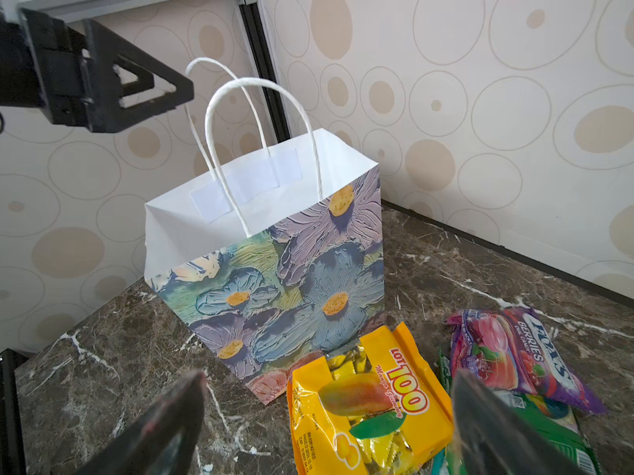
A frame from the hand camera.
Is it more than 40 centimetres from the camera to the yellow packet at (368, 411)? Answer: No
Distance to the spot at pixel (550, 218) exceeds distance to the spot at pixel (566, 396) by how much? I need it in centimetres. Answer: By about 13.4 centimetres.
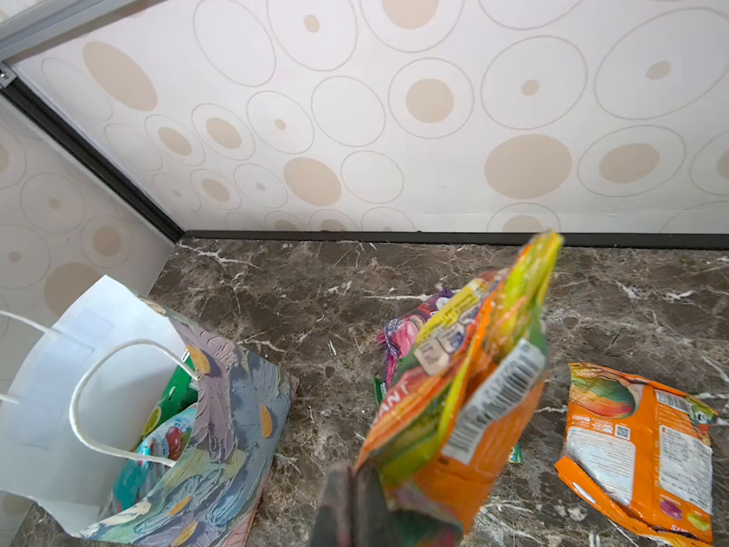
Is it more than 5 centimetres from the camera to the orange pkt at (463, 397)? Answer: Yes
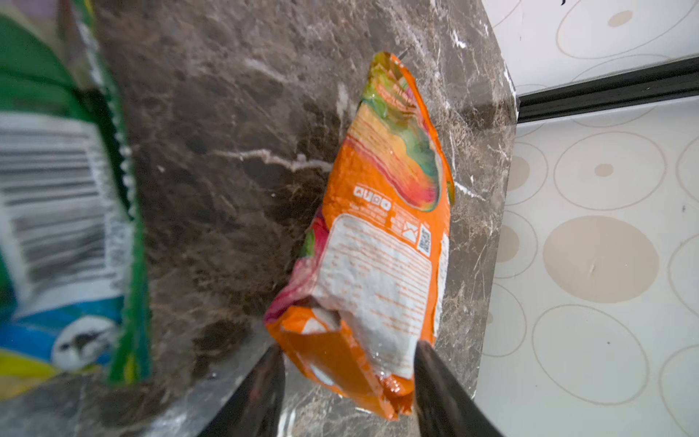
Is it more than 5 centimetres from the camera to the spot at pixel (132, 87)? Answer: Yes
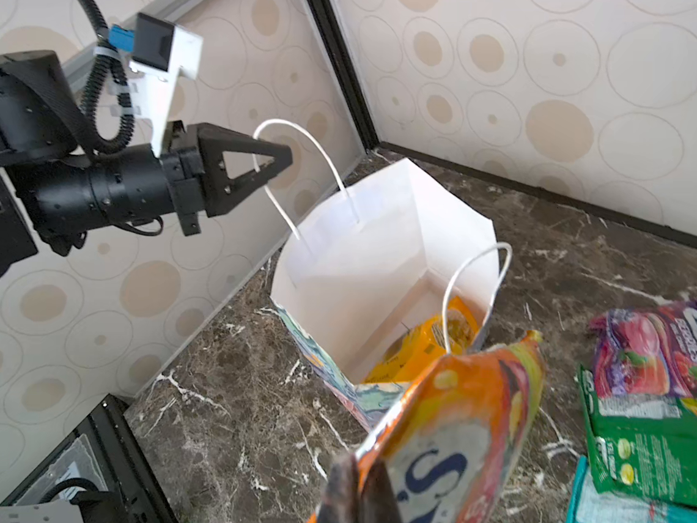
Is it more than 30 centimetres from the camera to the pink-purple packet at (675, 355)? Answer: Yes
